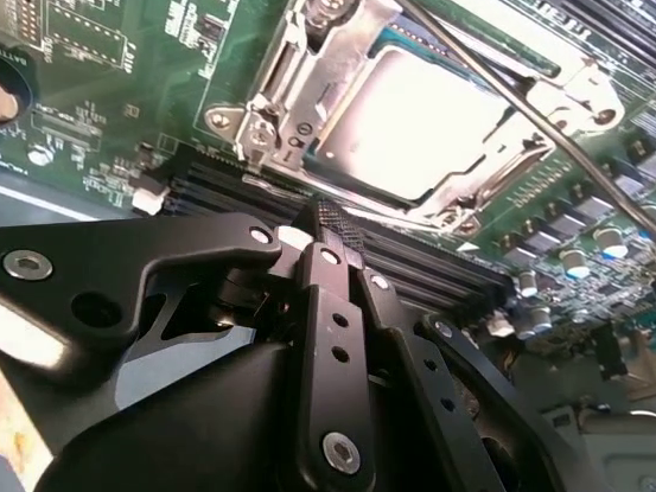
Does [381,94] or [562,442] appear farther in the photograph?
[381,94]

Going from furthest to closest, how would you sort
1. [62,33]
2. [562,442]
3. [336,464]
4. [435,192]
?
[435,192], [62,33], [562,442], [336,464]

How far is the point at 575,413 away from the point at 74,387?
21.3cm

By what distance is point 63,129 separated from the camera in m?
0.148

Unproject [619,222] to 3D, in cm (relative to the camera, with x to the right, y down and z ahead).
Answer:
(10.0, -0.8, 16.4)

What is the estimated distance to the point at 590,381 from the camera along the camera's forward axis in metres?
0.232

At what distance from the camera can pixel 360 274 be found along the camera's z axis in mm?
127

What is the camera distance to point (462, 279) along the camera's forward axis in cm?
19.3

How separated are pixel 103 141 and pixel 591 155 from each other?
0.153 m

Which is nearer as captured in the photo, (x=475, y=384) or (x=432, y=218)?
(x=475, y=384)

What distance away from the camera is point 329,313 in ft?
0.304

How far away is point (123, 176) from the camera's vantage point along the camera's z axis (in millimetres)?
164

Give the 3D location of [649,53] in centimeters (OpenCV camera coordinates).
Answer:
(7.8, -4.7, 11.6)

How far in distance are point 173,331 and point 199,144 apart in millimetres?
72

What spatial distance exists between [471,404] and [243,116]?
0.318 ft

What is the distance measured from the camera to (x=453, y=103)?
12.3 cm

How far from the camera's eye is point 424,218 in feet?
0.537

